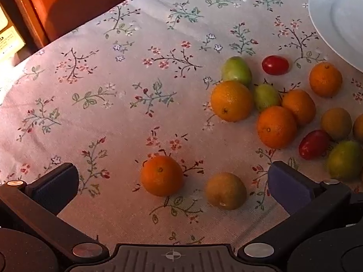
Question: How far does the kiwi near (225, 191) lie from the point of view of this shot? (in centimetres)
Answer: 18.5 centimetres.

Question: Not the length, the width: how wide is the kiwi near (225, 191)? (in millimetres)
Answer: 28 millimetres.

